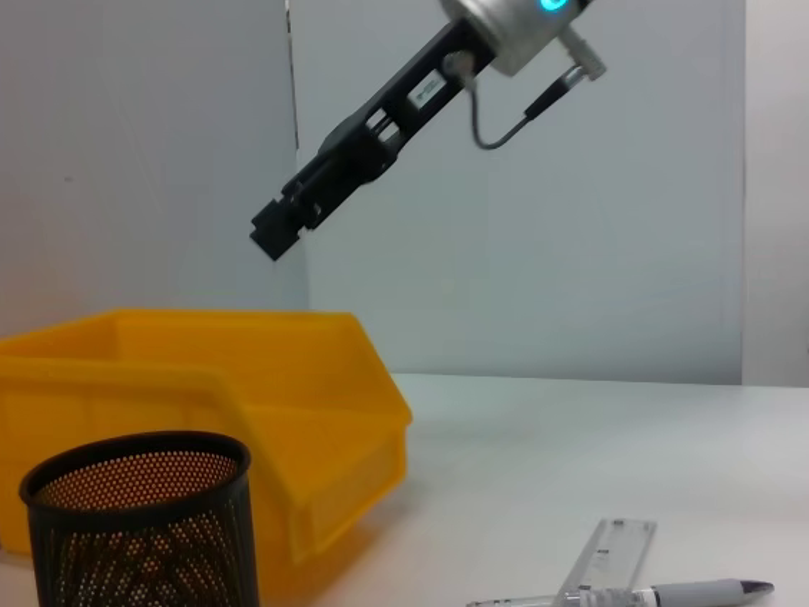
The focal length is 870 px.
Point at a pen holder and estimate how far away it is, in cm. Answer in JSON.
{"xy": [142, 517], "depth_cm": 28.5}
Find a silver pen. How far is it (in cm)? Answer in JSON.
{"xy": [667, 599], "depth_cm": 38.9}
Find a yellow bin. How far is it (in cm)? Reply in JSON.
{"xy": [298, 387], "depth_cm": 52.8}
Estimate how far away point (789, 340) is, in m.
2.03
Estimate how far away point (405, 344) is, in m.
0.86
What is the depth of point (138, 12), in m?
0.64
